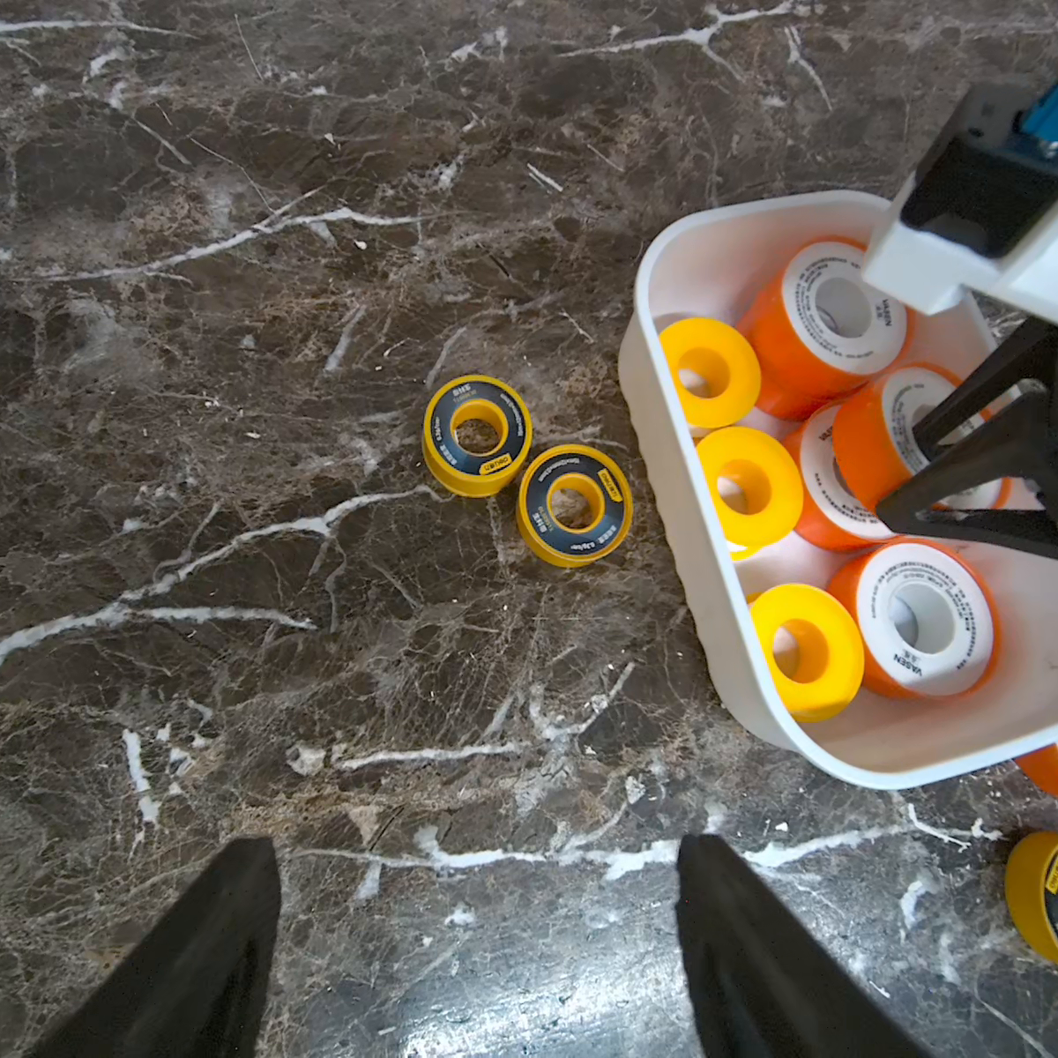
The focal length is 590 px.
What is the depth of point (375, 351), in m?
0.32
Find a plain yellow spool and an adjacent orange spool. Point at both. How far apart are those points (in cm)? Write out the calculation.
Plain yellow spool: at (800, 611), depth ≈ 27.4 cm
Adjacent orange spool: at (823, 328), depth ≈ 28.7 cm
Difference across the image ≈ 12.8 cm
Depth difference = 28.7 - 27.4 = 1.3 cm
Distance = sqrt(difference across the image^2 + depth difference^2) = sqrt(12.8^2 + 1.3^2) = 12.9 cm
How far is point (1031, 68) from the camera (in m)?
0.42
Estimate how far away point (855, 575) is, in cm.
28.5
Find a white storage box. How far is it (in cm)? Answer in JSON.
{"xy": [888, 743], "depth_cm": 25.4}
